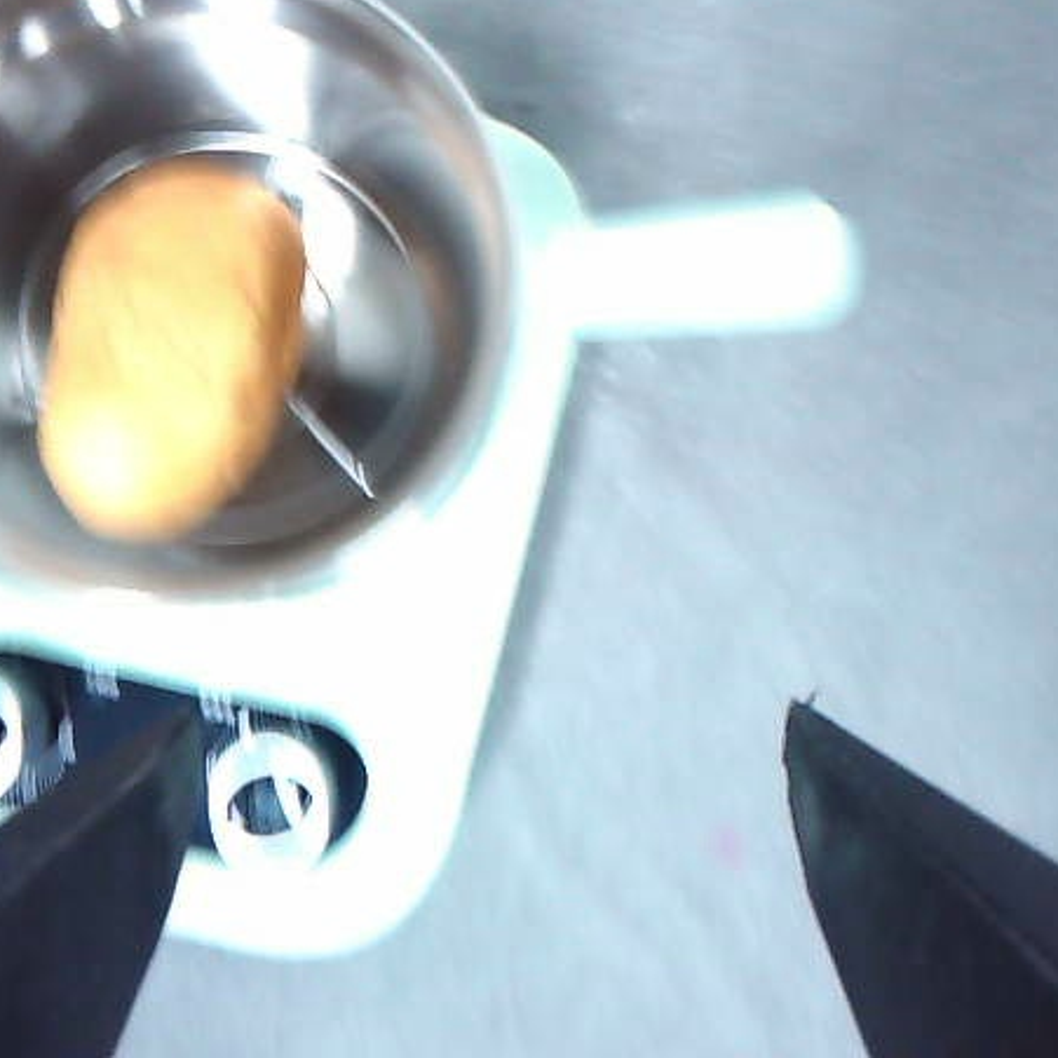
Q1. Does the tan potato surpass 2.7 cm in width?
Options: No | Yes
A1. Yes

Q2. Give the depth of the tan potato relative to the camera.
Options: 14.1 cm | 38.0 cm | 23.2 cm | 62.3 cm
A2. 23.2 cm

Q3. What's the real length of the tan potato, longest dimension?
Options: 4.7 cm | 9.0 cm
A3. 9.0 cm

